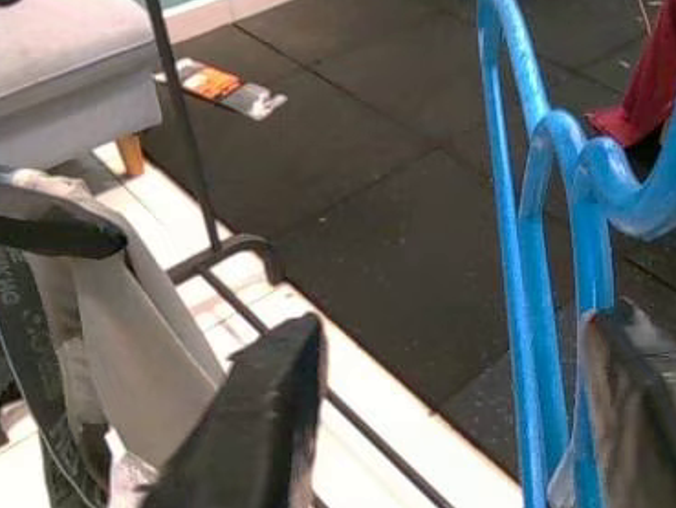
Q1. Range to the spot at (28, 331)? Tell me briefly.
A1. I'd estimate 0.41 m.

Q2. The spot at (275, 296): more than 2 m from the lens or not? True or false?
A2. False

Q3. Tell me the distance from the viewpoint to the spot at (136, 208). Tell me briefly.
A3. Its depth is about 1.42 m.

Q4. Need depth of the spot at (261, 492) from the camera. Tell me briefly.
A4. 0.07 m or so.

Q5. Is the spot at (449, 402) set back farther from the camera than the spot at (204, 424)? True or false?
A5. True

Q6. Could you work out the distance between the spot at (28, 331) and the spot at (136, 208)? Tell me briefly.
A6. About 1.04 m apart.

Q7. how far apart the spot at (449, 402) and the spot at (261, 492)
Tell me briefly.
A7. Straight line: 1.00 m.

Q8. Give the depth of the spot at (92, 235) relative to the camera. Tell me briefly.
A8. The depth is 0.34 m.

